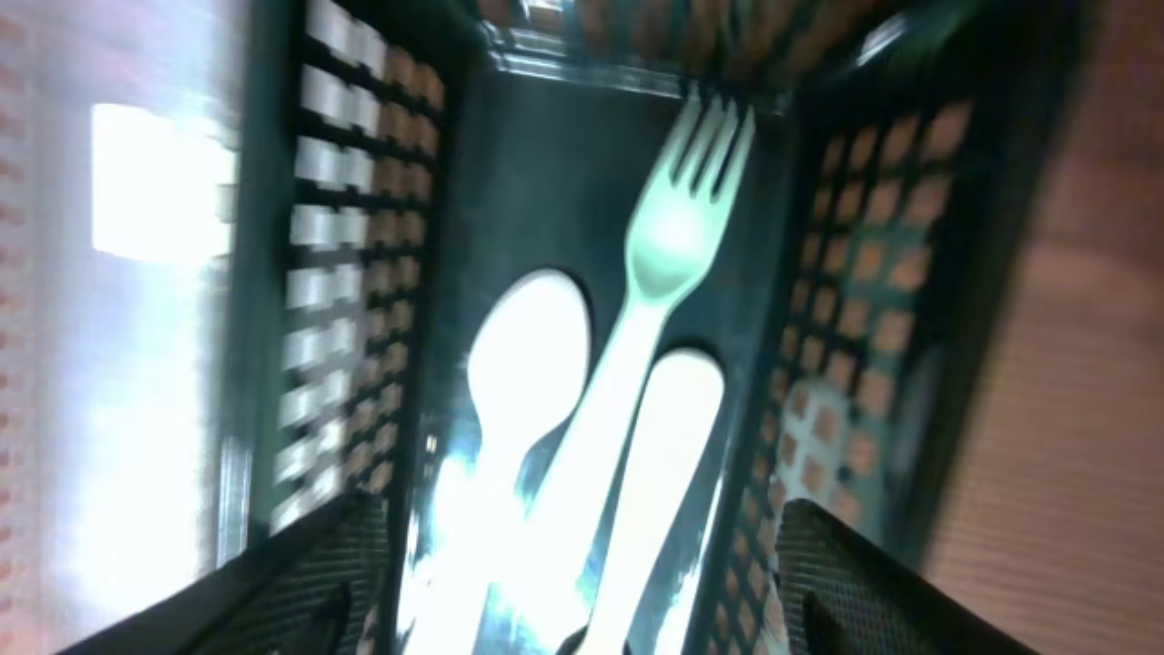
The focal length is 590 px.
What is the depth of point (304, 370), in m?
0.118
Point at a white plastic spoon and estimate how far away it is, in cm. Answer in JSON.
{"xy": [531, 346], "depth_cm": 17.4}
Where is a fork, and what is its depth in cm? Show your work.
Position in the image: (677, 228)
Endpoints: (544, 592), (721, 104)
Size in pixels = √((721 − 544)² + (592 − 104)²) = 519 px
Real size ≈ 15.5 cm
Depth = focal length × real size ÷ size in pixels = 590 × 15.5 ÷ 519 = 17.6 cm
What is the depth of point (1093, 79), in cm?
16.1
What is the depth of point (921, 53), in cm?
10.5
